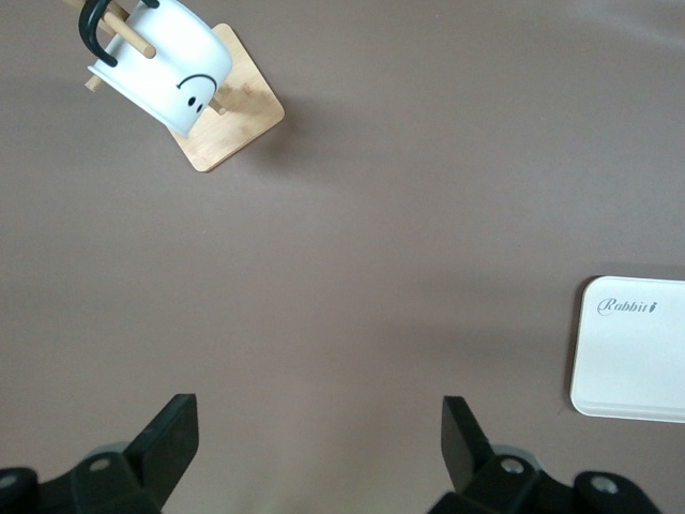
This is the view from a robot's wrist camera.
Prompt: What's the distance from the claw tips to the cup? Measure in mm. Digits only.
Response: 309

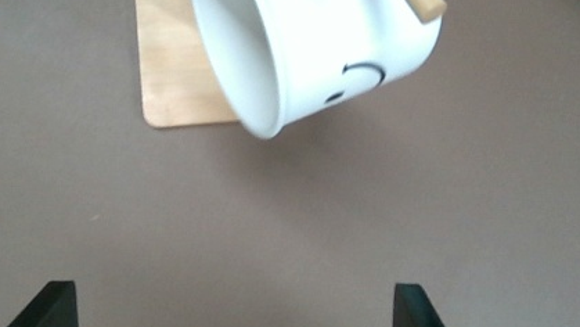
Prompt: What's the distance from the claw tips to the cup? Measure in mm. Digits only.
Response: 108

